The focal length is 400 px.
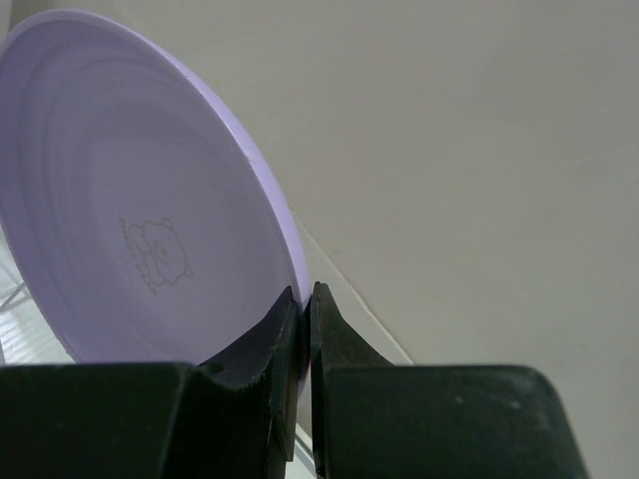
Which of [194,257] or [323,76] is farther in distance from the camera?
[323,76]

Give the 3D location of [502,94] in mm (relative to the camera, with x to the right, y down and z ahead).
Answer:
(112, -92, 242)

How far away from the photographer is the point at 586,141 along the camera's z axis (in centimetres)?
23.4

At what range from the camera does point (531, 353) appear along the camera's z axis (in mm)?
321

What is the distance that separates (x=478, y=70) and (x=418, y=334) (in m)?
0.23

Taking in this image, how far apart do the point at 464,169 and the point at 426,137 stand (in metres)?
0.04

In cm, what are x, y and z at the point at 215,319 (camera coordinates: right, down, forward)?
(-5.2, 3.8, 19.3)

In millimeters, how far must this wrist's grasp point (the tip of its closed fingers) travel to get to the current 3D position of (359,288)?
226

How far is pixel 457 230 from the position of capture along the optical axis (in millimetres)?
302

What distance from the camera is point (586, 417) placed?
325 millimetres

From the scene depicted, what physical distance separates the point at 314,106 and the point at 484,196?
14.6 cm

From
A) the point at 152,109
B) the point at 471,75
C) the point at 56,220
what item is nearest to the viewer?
the point at 152,109

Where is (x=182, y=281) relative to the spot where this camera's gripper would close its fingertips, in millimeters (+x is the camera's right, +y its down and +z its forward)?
(-64, 0, 47)

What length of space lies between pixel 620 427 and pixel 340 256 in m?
0.27

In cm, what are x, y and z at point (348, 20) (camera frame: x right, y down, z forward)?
(1.8, -14.9, 26.2)

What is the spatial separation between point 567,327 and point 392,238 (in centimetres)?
15.0

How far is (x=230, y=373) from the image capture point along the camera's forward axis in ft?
0.23

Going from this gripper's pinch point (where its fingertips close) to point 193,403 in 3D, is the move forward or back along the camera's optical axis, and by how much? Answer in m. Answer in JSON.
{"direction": "back", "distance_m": 0.115}

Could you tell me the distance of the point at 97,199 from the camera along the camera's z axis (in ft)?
0.67

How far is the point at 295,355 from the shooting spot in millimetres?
97

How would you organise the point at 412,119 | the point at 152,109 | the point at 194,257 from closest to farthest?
the point at 152,109 → the point at 194,257 → the point at 412,119

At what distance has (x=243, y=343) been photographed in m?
0.09

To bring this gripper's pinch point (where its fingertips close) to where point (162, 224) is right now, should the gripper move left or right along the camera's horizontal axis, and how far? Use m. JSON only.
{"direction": "left", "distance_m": 0.072}

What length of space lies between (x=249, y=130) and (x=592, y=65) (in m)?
0.25

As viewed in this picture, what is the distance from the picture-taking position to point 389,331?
376 mm
